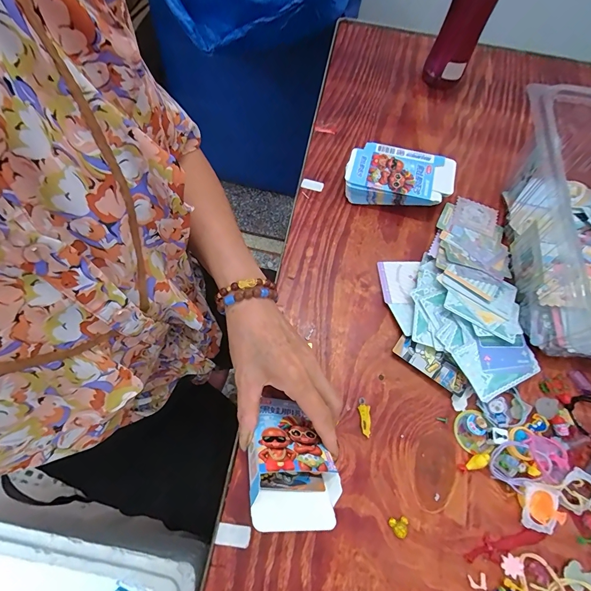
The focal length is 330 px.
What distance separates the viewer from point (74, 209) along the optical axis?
0.195m

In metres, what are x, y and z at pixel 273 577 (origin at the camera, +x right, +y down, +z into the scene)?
(-0.020, 0.258, 0.303)

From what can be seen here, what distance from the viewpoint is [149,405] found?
38.7cm

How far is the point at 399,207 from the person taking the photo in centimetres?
48.5

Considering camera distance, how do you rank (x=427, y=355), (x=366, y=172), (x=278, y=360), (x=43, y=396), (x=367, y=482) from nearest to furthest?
(x=43, y=396), (x=278, y=360), (x=367, y=482), (x=427, y=355), (x=366, y=172)

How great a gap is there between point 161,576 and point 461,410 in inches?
14.91

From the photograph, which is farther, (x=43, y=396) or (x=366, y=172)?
(x=366, y=172)

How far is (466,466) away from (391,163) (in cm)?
39.2

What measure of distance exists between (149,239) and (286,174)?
44.02 inches

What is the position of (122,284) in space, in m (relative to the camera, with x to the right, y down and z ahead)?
(-0.124, -0.008, 0.237)

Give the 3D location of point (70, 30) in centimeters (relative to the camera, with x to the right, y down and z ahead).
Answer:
(-12.2, -14.4, 18.0)

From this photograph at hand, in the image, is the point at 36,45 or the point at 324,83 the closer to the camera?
the point at 36,45

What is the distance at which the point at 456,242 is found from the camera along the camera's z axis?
0.449 meters

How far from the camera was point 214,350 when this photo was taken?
0.443 m

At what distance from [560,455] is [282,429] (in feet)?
0.958

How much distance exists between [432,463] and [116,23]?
0.447 m

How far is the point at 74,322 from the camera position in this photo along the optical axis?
0.223 metres

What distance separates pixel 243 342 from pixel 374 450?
0.188 metres

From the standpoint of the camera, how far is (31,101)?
0.555 ft

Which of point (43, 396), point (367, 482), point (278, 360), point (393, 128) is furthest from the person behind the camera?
point (393, 128)

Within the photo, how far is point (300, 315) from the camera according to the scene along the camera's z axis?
0.410m

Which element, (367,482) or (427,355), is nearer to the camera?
(367,482)

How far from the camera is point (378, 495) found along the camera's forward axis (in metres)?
0.334
